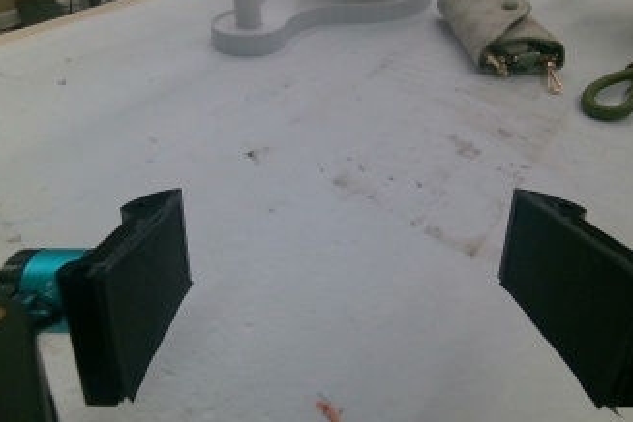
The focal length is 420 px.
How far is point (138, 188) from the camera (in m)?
0.204
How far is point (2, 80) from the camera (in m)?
0.279
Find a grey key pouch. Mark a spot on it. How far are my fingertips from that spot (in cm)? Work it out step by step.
Where the fingertips would meet: at (343, 237), depth: about 11.4 cm
Grey key pouch: at (512, 47), depth: about 28.3 cm
Ahead = object depth - fingertip depth = 28.3 - 11.4 = 16.9 cm
Right of the fingertips: about 12.9 cm
Down from the fingertips: about -11.7 cm
Distance = sqrt(ahead^2 + right^2 + down^2) = sqrt(16.9^2 + 12.9^2 + (-11.7)^2) = 24.3 cm
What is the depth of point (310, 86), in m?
0.278
